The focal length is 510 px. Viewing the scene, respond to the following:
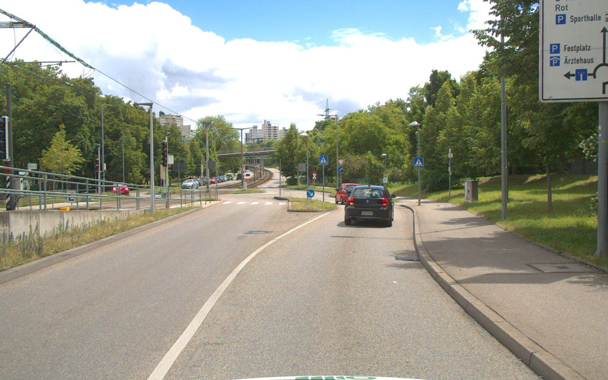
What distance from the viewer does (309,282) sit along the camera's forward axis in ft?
26.3

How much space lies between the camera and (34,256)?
921 centimetres

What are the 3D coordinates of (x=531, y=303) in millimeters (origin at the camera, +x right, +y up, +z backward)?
(2683, -1343, -6176)

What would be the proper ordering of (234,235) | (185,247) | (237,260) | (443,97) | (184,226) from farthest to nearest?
(443,97)
(184,226)
(234,235)
(185,247)
(237,260)

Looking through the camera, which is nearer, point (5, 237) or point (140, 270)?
point (140, 270)

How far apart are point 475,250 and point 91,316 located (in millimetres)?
7788

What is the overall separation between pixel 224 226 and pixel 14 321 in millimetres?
11877

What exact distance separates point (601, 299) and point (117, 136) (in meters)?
78.6

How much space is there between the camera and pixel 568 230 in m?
12.7

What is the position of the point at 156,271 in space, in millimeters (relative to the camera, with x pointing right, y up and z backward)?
(-2634, -1396, -8836)

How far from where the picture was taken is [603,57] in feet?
29.2

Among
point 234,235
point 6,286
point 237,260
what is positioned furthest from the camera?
point 234,235

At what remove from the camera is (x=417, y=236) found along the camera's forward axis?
14.0 meters

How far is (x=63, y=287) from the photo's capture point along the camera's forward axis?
756 centimetres

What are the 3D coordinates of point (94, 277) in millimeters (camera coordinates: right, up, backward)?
(-3526, -1418, -8423)

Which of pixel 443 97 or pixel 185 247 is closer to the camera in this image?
pixel 185 247

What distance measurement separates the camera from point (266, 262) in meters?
9.94

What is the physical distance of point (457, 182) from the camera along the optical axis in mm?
44486

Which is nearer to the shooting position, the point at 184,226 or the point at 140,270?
the point at 140,270

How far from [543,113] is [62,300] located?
11550 millimetres

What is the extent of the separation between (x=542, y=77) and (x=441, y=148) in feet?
97.4

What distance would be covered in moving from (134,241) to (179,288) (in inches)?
245

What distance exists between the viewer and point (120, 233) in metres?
13.8
